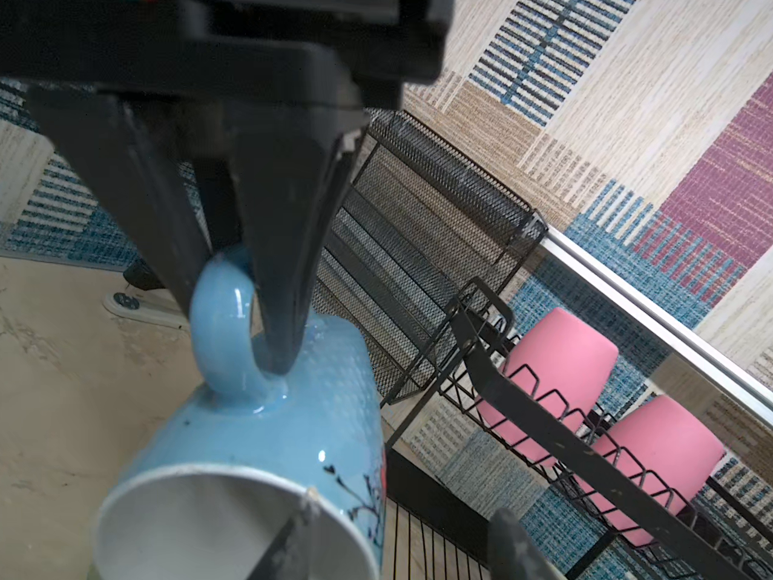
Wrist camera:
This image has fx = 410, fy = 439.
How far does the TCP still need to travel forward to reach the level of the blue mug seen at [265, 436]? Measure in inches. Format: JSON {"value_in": 0.9}
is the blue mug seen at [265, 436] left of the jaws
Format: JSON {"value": true}
